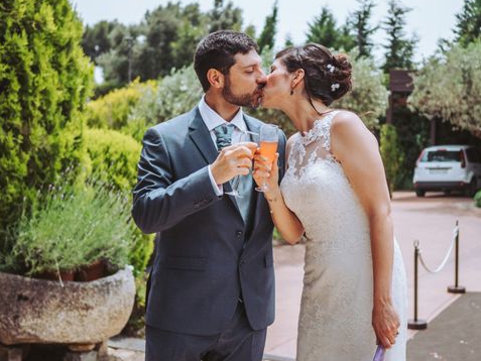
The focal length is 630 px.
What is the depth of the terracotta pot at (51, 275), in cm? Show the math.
Edge pixels: (32, 276), (74, 276)
True size ~ 31.4 cm
Size in the image = 74 - 32 = 42 px
Depth = focal length * true size / size in the image = 630 * 31.4 / 42 = 471.0 cm
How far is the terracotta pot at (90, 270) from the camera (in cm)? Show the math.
Edge pixels: (74, 278), (105, 266)
True size ~ 25.6 cm
Size in the image = sqrt((105 - 74)**2 + (278 - 266)**2) = 33 px
Depth = focal length * true size / size in the image = 630 * 25.6 / 33 = 488.7 cm
